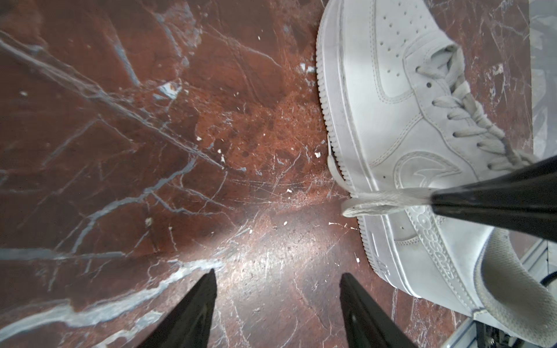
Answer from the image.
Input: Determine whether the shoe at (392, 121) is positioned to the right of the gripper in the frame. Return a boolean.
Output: true
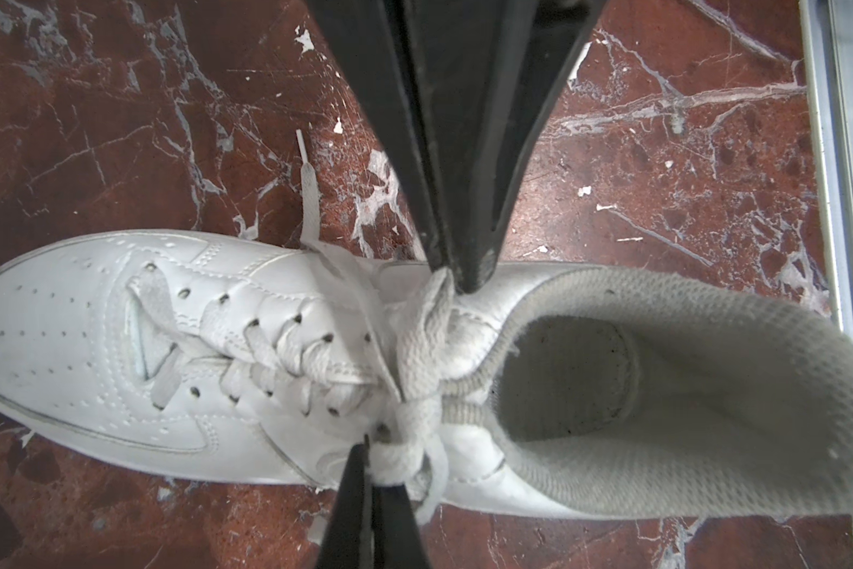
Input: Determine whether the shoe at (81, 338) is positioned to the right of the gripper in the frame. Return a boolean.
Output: false
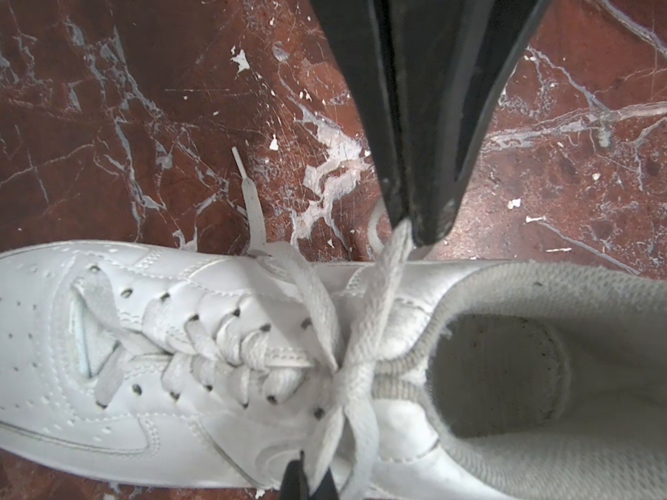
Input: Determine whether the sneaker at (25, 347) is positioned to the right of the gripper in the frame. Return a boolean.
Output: false
